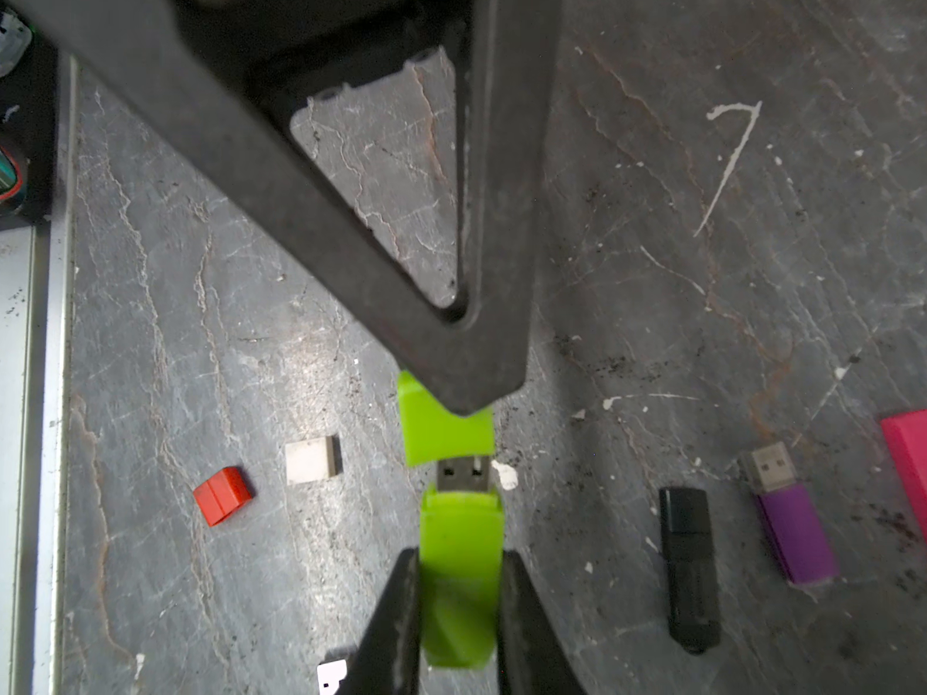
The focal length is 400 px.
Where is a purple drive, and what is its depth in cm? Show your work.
Position in the image: (790, 520)
Endpoints: (764, 526), (812, 506)
Size in the image = √((812 - 764)² + (526 - 506)²) = 52 px
True size ≈ 1.9 cm
Depth = focal length × true size / size in the image = 400 × 1.9 / 52 = 14.6 cm
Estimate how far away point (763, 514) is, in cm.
15.2
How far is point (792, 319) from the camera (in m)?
0.167
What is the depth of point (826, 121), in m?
0.180
